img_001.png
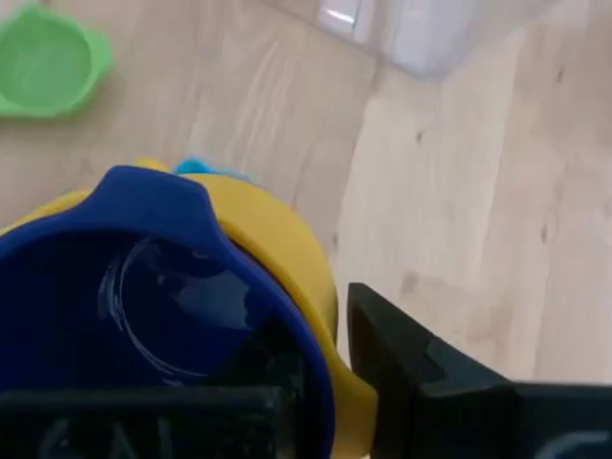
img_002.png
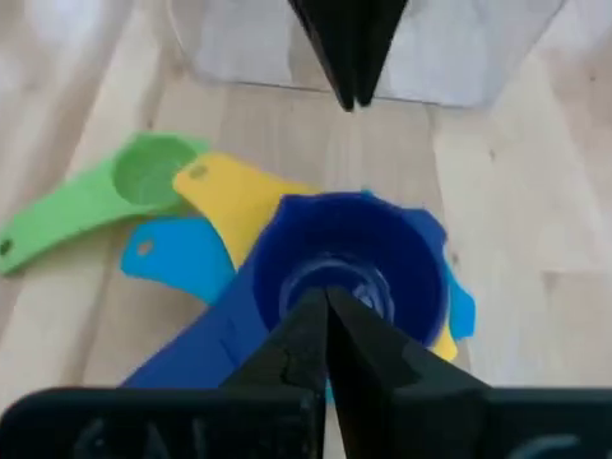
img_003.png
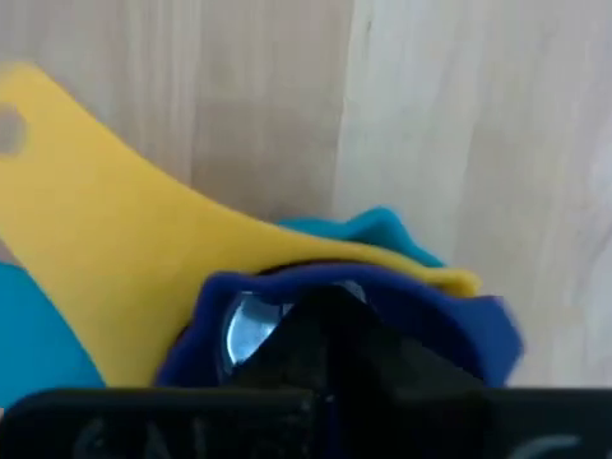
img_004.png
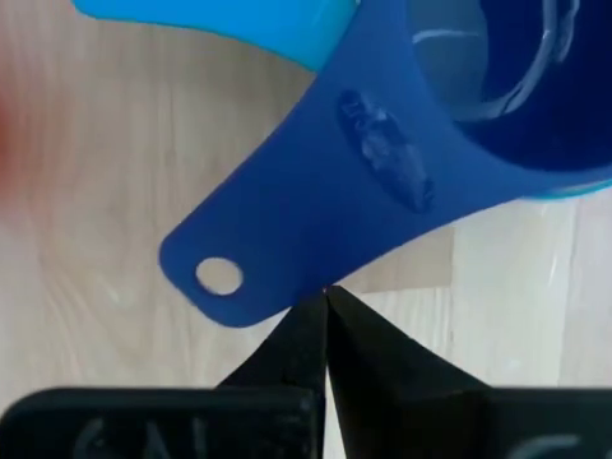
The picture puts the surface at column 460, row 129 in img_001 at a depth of 0.265 m.
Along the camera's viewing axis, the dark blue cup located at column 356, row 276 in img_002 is 0.167 m out.
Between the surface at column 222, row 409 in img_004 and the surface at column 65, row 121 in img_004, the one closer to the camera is the surface at column 222, row 409 in img_004.
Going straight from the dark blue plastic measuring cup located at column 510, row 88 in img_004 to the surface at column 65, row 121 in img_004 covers 0.130 m.
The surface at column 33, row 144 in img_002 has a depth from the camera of 0.256 m.
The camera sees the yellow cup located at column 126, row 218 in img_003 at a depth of 0.123 m.
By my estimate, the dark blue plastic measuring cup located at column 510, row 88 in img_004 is 0.122 m from the camera.
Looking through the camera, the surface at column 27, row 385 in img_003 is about 0.130 m away.
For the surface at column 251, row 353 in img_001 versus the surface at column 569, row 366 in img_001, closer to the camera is the surface at column 251, row 353 in img_001.
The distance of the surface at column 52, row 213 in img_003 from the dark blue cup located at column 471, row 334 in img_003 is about 0.119 m.
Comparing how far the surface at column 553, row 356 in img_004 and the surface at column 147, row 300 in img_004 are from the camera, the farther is the surface at column 553, row 356 in img_004.
